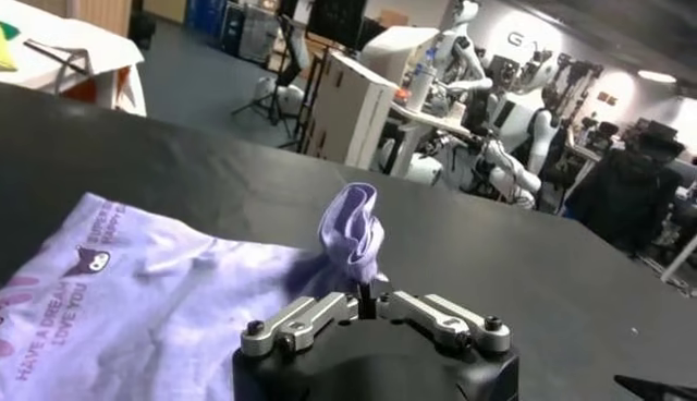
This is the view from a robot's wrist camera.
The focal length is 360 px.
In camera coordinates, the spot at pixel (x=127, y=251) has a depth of 0.29m.
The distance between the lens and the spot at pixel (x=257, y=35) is 5.55m.
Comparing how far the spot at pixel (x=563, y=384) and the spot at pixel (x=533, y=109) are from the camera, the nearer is the spot at pixel (x=563, y=384).
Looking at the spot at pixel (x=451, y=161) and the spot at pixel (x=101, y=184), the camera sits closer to the spot at pixel (x=101, y=184).
